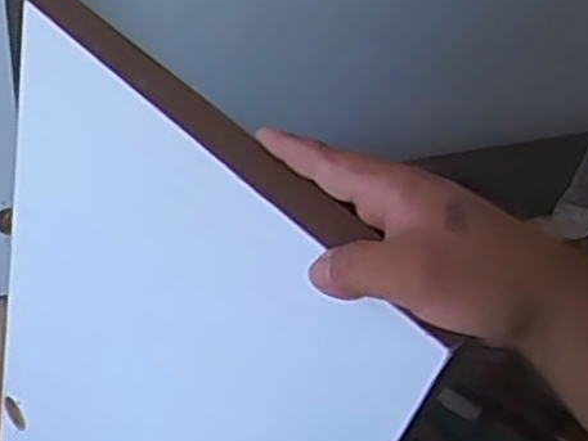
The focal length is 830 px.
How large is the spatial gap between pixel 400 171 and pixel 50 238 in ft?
1.127

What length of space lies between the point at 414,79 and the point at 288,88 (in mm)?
186

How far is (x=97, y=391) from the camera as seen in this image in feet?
2.222

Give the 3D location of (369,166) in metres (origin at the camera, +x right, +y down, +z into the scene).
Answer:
(0.034, -0.025, 0.394)

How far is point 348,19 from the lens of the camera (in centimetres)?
108.3

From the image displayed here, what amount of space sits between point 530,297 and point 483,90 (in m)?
1.048

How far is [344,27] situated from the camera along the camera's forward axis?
1.104m

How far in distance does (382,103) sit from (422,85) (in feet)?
0.234

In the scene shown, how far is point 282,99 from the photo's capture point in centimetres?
129.6

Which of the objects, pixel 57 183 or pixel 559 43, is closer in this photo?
pixel 57 183

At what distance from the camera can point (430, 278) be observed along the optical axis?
35.8cm

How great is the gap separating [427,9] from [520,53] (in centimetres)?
23.6

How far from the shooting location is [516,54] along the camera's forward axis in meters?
1.267

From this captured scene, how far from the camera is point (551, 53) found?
128.9cm

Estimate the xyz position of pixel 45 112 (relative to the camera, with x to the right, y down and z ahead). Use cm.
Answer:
(-17.1, -7.5, 55.6)

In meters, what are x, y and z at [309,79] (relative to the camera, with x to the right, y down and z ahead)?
(0.021, -0.211, 1.258)

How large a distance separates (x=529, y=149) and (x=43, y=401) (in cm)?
85.6

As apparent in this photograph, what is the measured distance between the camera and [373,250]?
37.7 cm

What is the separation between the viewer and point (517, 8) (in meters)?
1.138
